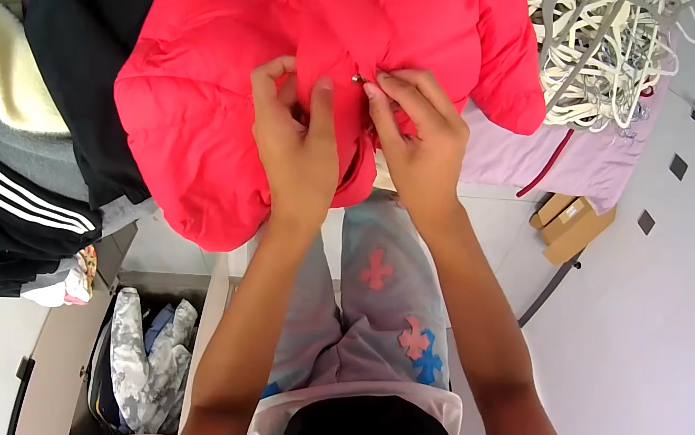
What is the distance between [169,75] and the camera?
0.235m

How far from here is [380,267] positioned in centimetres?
59.9

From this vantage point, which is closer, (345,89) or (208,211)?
(345,89)

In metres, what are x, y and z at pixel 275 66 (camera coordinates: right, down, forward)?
(-0.053, -0.119, 0.229)

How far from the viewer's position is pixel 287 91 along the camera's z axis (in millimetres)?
251

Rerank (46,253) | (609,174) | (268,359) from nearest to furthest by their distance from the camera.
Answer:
1. (268,359)
2. (46,253)
3. (609,174)

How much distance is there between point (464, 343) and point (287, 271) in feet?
0.677

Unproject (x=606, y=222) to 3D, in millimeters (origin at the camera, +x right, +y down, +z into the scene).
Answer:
(1465, -3, 1391)

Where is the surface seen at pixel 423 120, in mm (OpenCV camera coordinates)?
(59, -75, 238)

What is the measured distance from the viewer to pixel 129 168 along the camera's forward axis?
12.77 inches

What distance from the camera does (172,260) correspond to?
1623 millimetres

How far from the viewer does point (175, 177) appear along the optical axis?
298 mm

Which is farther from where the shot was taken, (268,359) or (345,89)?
(268,359)

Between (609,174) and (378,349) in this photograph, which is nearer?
(378,349)

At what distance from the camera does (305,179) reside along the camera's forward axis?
0.243 m

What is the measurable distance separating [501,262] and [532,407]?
1754 millimetres

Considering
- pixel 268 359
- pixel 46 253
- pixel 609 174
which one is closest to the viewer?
pixel 268 359

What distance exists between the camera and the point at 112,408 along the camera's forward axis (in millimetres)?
1060

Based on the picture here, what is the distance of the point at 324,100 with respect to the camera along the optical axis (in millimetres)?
245

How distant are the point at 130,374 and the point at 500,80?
1704 mm

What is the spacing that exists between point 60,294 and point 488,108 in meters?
1.383

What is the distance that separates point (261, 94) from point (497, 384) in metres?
0.355

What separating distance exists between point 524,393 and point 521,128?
0.451 metres
